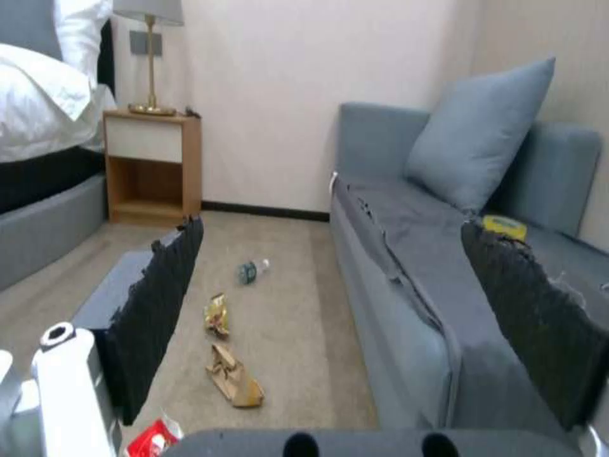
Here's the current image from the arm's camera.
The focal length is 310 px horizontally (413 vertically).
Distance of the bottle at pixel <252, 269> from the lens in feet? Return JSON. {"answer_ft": 4.1}
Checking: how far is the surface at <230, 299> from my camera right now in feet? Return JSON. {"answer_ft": 3.8}
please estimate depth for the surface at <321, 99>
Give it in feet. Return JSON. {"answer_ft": 6.0}
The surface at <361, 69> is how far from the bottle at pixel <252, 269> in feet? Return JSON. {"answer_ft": 3.7}
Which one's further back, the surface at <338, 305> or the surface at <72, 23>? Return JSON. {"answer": "surface at <72, 23>"}
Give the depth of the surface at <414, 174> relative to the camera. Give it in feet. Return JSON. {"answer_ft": 5.2}
